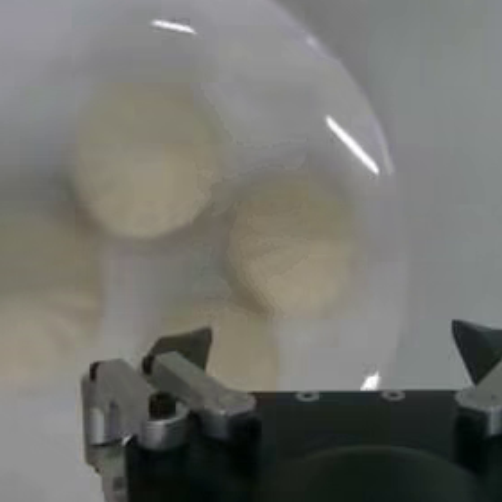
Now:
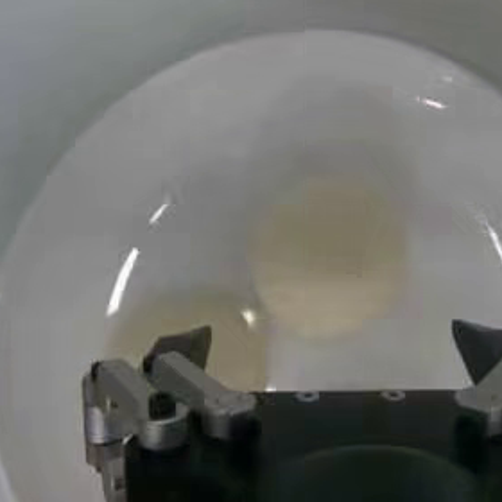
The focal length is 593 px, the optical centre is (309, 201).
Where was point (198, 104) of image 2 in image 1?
out of view
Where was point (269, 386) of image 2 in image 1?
[103, 295]
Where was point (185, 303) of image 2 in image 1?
[1, 217]
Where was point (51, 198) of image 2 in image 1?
out of view
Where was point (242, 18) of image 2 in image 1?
out of view
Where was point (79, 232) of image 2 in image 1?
out of view
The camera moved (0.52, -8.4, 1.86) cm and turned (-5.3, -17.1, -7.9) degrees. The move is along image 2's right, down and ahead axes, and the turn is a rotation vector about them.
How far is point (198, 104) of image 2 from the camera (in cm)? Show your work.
In image 1: out of view, so can't triangulate
Depth by eye ≈ 27.8 cm
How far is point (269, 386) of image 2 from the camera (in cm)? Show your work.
In image 1: (103, 295)
Lens distortion: small
Without the rotation = (103, 295) rotated by (5.3, 17.1, 7.9) degrees = (282, 220)
Shift in y = 220 − 386 = -166 px
Pixels from centre = 220 − 201 = 19 px
Depth = (focal length × move down − pixels from centre × move ahead) ÷ shift = (593 × (-8.4) − 19 × 1.86) ÷ (-166) = (-4981.2 − 35.34) ÷ (-166) = -5016.54 ÷ (-166) = 30.2 cm
